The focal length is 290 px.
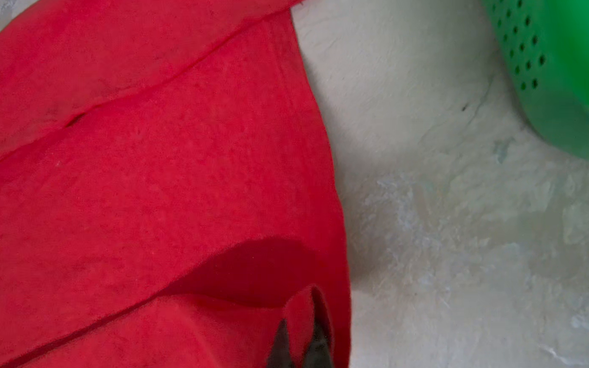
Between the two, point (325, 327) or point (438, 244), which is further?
point (438, 244)

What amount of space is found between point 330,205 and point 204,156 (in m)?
0.084

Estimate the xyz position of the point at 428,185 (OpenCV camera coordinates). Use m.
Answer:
(0.069, 0.001, 0.146)

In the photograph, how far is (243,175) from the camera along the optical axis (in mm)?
171

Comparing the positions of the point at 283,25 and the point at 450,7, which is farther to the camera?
the point at 283,25

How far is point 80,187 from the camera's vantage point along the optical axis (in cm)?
20.4

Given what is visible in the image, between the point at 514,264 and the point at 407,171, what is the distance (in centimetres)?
6.2

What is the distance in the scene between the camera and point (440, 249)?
0.141 meters

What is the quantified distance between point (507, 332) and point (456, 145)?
84 millimetres

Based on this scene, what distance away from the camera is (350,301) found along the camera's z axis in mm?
149

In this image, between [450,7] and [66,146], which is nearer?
[450,7]

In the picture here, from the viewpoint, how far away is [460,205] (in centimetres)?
14.1

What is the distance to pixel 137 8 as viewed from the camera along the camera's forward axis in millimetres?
202

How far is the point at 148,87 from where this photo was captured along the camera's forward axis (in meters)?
0.195

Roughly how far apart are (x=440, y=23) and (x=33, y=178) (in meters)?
0.295

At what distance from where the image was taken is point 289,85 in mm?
171

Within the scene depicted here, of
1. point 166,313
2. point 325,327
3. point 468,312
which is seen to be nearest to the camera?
point 325,327

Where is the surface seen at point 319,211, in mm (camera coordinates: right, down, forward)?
(14, 14, 157)

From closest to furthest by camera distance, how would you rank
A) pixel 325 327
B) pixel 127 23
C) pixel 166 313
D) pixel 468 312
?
pixel 325 327 < pixel 468 312 < pixel 166 313 < pixel 127 23

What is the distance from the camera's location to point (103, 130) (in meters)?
0.204

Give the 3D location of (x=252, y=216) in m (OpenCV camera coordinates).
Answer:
(-0.025, 0.018, 0.167)

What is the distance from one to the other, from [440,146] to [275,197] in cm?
9.1
